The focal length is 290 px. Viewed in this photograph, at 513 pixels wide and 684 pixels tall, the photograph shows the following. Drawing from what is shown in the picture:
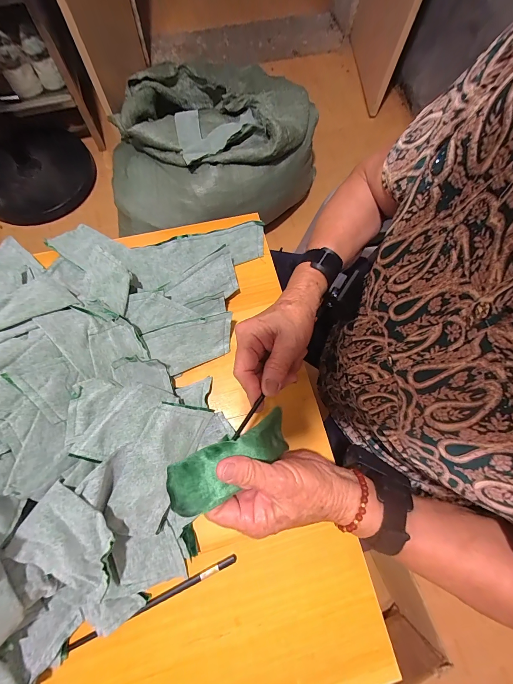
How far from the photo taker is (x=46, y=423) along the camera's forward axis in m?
0.278

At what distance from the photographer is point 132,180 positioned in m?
0.839

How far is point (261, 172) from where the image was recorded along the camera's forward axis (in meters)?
0.838

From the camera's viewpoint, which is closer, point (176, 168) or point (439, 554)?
point (439, 554)

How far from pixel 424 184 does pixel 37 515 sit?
1.468 feet

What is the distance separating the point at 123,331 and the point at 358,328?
0.922ft

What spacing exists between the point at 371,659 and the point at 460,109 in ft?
1.703

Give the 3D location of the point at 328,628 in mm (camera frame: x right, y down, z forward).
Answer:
(76, 303, 304)

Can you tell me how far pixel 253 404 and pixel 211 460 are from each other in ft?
0.230

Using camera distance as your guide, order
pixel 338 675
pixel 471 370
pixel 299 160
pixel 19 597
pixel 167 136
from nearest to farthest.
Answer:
pixel 471 370
pixel 19 597
pixel 338 675
pixel 167 136
pixel 299 160

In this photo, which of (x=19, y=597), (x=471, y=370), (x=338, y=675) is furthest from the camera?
(x=338, y=675)

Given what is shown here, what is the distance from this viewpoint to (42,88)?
3.030 feet

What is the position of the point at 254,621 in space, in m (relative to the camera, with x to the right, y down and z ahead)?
(-0.002, 0.296, 0.304)

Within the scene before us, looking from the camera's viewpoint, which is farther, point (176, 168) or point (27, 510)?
point (176, 168)

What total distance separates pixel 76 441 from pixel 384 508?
11.91 inches

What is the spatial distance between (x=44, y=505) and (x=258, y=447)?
201 millimetres

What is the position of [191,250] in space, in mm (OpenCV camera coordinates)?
(-96, -134, 432)

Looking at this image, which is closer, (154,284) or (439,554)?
(439,554)

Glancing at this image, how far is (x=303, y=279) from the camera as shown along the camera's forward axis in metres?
0.337

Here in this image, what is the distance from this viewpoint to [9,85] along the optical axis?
2.871 feet

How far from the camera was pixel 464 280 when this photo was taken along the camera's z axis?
0.732 ft

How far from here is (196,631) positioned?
0.985 feet

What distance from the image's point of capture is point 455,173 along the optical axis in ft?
0.771
